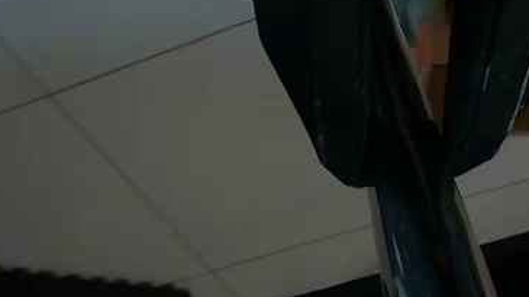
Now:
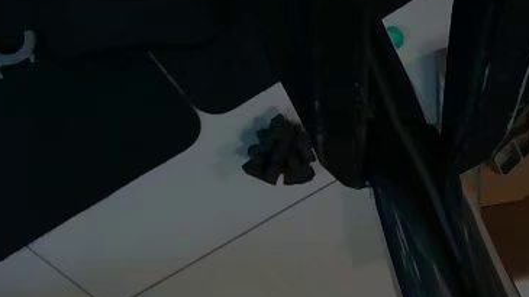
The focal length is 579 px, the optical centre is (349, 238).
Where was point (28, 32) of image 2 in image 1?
out of view
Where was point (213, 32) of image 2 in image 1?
out of view
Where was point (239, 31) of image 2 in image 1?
out of view
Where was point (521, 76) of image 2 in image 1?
on the gripper
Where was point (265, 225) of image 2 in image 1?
[220, 36]
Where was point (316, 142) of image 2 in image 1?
on the gripper
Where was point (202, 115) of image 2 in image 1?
out of view
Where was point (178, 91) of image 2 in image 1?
out of view
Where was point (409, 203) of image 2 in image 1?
on the gripper
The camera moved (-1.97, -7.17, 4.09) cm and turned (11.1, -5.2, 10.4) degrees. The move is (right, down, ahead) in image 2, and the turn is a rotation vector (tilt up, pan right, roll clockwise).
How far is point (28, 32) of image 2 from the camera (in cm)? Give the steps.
In image 1: out of view, so can't triangulate
Estimated depth ≈ 59.0 cm
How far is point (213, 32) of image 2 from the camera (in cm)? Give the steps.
In image 1: out of view, so can't triangulate
Estimated depth ≈ 61.5 cm
